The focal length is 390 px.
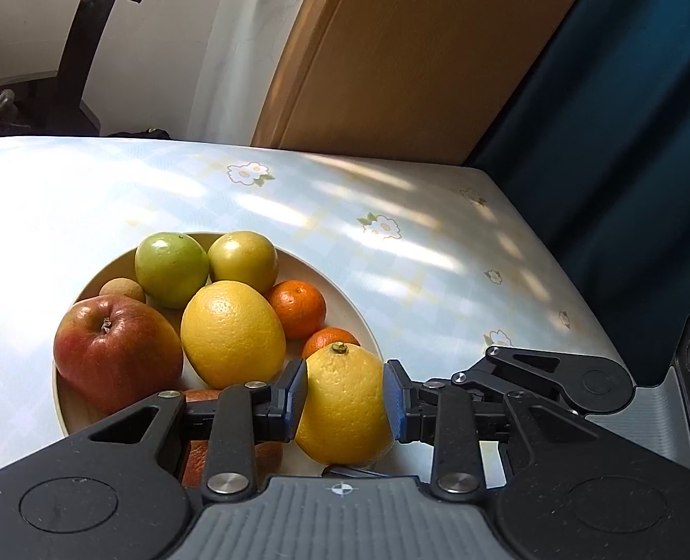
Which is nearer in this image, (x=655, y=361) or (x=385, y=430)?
(x=385, y=430)

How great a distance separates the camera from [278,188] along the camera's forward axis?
1.139 ft

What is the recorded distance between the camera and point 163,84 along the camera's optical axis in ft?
2.619

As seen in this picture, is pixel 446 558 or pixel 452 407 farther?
pixel 452 407

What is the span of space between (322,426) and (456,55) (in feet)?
1.410

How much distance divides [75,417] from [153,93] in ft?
2.984

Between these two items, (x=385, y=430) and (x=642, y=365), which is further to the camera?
(x=642, y=365)

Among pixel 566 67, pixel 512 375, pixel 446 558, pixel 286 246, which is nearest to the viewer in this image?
pixel 446 558

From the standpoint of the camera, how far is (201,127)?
79.2 cm

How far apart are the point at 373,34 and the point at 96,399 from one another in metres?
0.386

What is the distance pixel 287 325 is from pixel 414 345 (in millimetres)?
111

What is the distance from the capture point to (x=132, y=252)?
211mm

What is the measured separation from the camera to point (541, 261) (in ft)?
1.556

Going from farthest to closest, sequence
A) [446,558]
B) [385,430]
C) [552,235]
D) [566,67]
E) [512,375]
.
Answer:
[552,235], [566,67], [512,375], [385,430], [446,558]

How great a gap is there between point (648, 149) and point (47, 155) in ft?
2.273

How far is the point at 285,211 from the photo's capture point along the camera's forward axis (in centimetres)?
33.0

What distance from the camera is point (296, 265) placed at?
0.860 ft

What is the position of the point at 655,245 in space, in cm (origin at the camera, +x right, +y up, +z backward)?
(43.1, 4.6, -41.3)

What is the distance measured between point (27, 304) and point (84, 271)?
4.7 cm

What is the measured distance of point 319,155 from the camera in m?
0.418

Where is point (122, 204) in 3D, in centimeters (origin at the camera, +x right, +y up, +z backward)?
(-17.1, 5.7, -26.1)

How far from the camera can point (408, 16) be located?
1.079ft

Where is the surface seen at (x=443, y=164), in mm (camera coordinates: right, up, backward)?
(147, 171, -551)
